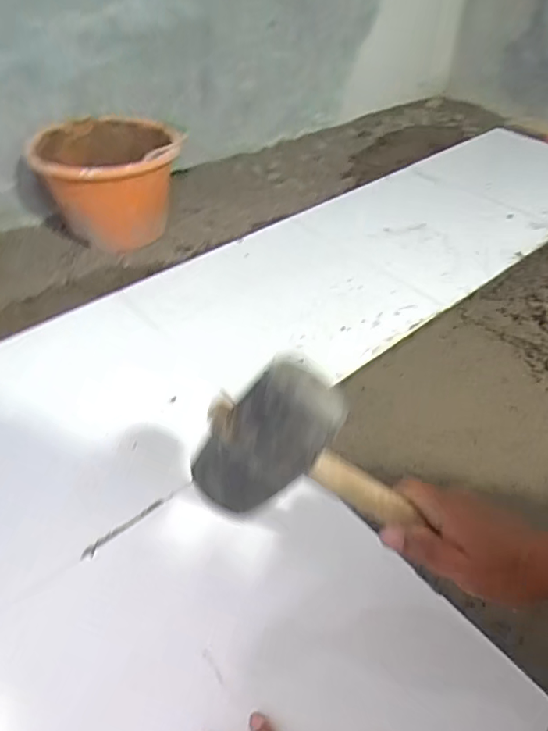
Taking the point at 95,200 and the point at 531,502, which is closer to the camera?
the point at 531,502

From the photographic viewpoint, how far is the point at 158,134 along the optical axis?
3.547ft

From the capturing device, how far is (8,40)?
91.2cm

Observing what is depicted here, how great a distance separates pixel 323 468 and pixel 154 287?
58.0 cm

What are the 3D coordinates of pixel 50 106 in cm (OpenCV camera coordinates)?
(-45.2, -52.3, 101.2)

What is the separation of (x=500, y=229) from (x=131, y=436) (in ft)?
3.014

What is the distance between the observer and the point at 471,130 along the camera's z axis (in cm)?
192.0

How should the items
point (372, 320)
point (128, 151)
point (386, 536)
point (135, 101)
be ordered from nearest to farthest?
point (386, 536)
point (372, 320)
point (128, 151)
point (135, 101)

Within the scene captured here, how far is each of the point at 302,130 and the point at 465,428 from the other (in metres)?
1.289

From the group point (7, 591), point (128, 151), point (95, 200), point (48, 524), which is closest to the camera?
point (7, 591)

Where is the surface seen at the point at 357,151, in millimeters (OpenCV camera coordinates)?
(263, -670, 1570)

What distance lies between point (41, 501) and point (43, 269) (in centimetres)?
63.5

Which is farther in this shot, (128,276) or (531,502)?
(128,276)

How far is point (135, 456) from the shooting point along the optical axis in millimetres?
634

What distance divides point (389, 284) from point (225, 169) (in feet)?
2.152

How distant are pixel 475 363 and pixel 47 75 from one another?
0.959 meters

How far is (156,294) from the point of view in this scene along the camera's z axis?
845 mm

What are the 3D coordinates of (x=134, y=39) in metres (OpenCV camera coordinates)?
(-0.314, -0.733, 1.126)

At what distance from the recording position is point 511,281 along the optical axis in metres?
0.976

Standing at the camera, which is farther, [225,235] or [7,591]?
[225,235]

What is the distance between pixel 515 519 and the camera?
15.49 inches

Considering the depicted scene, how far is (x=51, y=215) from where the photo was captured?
1.108 meters

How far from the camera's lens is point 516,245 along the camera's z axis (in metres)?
1.093
